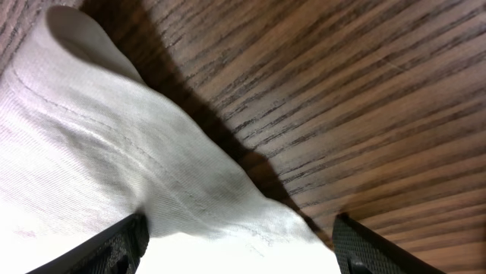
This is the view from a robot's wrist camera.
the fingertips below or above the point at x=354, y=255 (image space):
Above
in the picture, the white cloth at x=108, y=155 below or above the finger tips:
Above
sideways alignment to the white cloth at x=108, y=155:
Left: 4.2 centimeters
